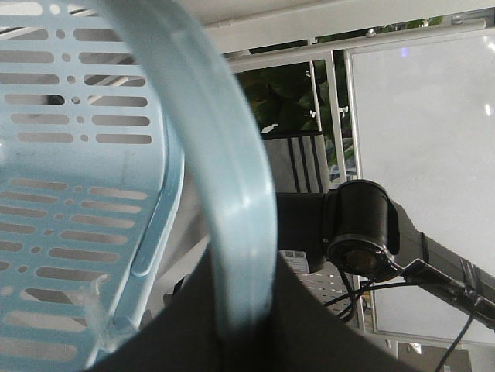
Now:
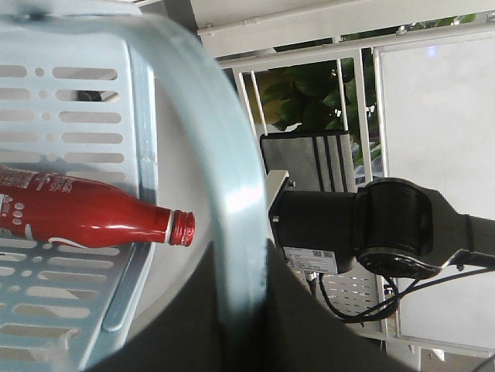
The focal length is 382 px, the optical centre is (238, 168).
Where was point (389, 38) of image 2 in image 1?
[359, 40]
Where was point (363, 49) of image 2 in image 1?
[334, 51]
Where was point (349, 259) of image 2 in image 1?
[319, 259]
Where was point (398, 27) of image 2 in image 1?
[368, 29]
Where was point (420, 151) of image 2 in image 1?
[391, 151]
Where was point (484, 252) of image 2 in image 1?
moved
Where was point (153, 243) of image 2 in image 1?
moved
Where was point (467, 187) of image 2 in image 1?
[437, 185]
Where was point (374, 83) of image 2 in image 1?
[347, 84]
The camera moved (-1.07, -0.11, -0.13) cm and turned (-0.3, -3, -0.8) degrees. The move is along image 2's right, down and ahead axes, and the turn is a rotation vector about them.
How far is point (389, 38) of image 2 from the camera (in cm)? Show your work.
Match in image 1: (359, 40)
Lens distortion: small
Without the rotation = (359, 40) rotated by (0.3, 3, 0.8) degrees = (383, 37)
Parallax in x = 383 - 389 = -6 px, too small to triangulate
Estimated depth ≈ 96.0 cm
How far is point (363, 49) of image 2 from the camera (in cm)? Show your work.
Match in image 1: (334, 51)
Lens distortion: small
Without the rotation = (334, 51) rotated by (0.3, 3, 0.8) degrees = (357, 49)
Parallax in x = 357 - 363 = -6 px, too small to triangulate
Estimated depth ≈ 101.6 cm
